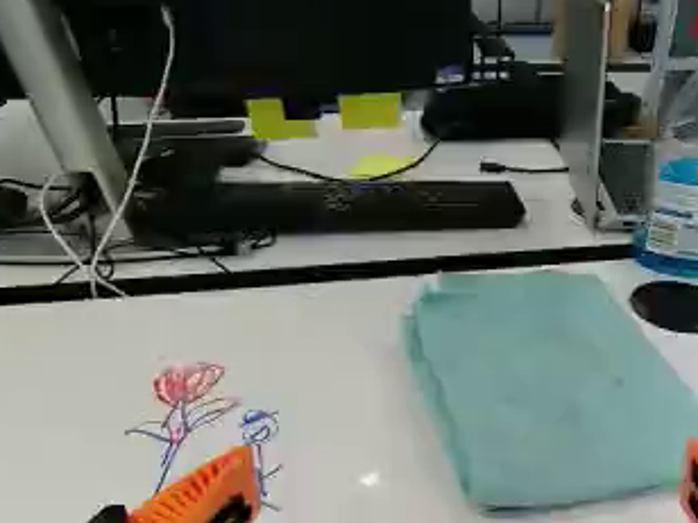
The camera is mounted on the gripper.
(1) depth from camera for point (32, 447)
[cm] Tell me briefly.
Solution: Point (32, 447) sits 41.4 cm from the camera.
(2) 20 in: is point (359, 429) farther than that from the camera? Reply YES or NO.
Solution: NO
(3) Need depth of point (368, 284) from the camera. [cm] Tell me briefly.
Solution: In camera coordinates, point (368, 284) has a depth of 56.2 cm.
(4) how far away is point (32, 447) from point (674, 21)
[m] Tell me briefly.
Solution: The distance from point (674, 21) to point (32, 447) is 2.205 m.
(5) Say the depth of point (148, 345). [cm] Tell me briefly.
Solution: From the lens, point (148, 345) is about 51.1 cm away.
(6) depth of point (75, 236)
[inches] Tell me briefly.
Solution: Looking through the camera, point (75, 236) is about 26.0 in away.
